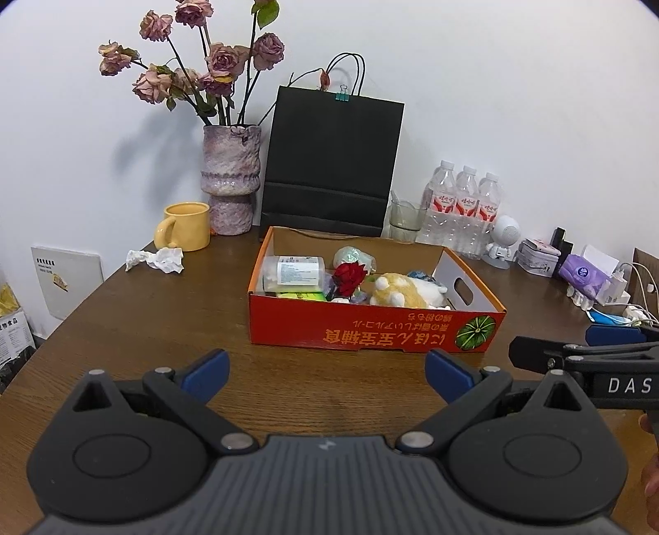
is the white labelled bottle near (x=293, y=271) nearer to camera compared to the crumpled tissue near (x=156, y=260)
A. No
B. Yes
B
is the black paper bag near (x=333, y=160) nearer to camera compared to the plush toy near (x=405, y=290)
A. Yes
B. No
B
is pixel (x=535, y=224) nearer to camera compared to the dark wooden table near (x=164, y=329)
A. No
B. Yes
A
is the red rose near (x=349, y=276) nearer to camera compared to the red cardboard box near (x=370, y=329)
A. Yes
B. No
B
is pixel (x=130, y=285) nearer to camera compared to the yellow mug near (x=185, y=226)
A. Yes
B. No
A
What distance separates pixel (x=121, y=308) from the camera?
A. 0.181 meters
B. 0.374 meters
B
